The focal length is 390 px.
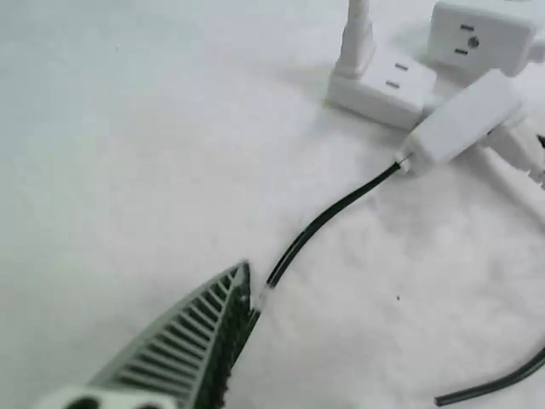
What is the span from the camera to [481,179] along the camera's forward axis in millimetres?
171

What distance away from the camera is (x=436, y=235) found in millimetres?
167

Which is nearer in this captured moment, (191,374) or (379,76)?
(191,374)

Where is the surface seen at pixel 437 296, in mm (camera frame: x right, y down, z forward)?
(72, 40, 160)

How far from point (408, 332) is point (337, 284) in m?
0.033

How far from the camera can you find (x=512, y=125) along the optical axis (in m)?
0.165

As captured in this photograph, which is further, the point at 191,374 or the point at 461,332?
the point at 461,332

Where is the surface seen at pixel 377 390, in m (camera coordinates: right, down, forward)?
(0.044, 0.073, 0.149)

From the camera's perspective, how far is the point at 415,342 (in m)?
0.155

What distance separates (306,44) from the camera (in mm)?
196

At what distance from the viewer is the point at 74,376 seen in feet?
0.508

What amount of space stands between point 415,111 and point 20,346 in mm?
196

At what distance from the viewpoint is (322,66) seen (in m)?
0.192

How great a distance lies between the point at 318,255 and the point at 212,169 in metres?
0.062

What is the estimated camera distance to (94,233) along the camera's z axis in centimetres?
17.2

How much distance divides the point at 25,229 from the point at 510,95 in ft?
0.714

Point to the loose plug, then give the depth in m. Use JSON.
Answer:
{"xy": [464, 128], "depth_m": 0.162}
